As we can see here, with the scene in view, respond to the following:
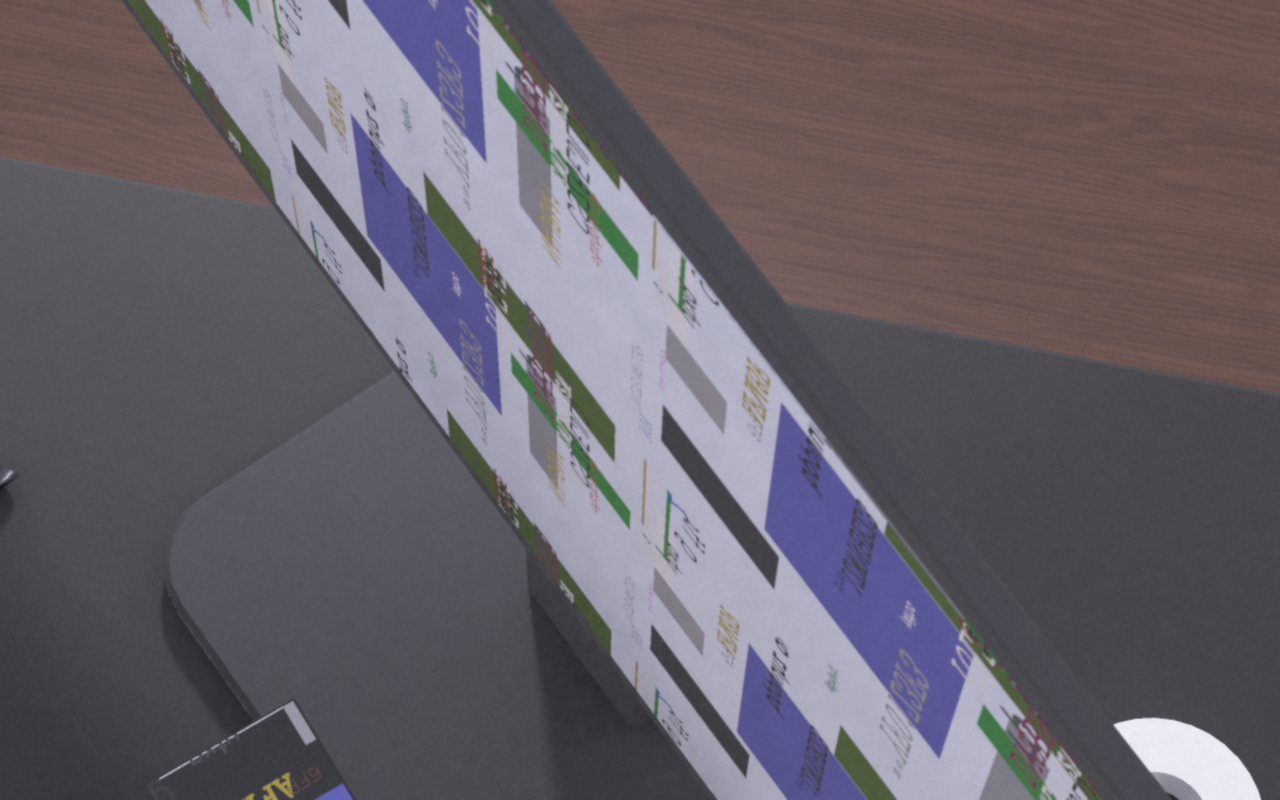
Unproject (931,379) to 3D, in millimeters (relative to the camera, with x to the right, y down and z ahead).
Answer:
(91, -6, 1244)

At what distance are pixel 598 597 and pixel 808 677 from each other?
0.174 meters

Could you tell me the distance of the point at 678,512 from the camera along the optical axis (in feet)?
2.982

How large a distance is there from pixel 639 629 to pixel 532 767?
0.167 meters

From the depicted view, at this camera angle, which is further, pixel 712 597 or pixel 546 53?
pixel 712 597

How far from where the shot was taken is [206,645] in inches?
47.34

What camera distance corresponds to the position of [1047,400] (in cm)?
124.2

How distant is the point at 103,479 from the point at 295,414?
0.205ft

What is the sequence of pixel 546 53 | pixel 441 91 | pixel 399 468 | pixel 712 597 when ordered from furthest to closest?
pixel 399 468, pixel 712 597, pixel 441 91, pixel 546 53

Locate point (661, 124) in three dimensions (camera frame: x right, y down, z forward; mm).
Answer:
(12, -153, 2206)

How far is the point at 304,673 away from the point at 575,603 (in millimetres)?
138

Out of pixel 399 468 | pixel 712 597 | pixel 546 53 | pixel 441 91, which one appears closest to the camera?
pixel 546 53

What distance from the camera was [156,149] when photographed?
219.7 centimetres

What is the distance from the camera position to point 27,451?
1232 millimetres

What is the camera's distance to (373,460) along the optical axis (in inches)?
48.12

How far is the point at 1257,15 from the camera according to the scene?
2233mm

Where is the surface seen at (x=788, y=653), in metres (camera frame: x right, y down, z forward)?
(0.033, 0.057, 0.895)

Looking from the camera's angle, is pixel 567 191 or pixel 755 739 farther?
pixel 755 739

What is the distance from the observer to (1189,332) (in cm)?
216.8

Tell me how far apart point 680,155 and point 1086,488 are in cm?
98.8

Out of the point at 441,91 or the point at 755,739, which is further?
the point at 755,739

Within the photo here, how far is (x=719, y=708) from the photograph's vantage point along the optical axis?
1001mm

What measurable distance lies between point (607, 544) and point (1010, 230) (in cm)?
120.9
